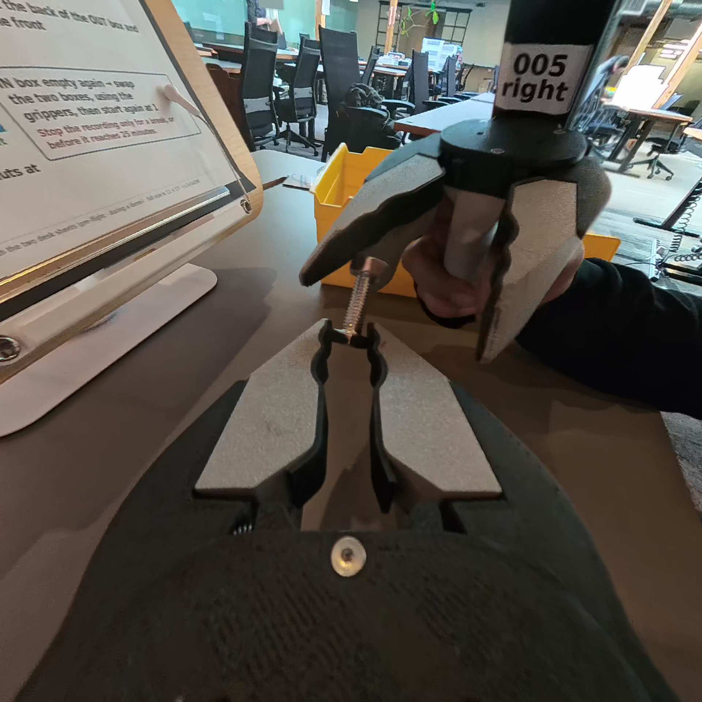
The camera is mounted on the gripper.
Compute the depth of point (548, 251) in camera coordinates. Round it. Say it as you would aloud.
eleven centimetres
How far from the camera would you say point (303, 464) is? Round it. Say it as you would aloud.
seven centimetres
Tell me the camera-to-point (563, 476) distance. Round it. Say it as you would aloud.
twenty-one centimetres
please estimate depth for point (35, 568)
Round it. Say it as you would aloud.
fifteen centimetres
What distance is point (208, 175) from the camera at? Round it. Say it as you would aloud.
twenty-four centimetres
